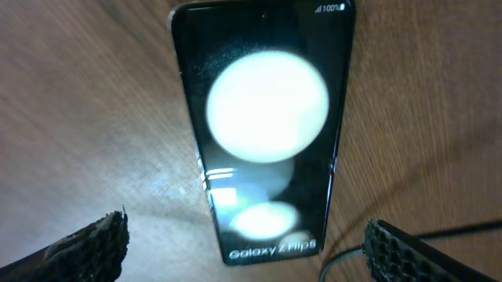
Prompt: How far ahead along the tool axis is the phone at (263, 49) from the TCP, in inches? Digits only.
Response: 1.6

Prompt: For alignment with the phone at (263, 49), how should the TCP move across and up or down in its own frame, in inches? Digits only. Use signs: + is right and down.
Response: 0.2, -2.4

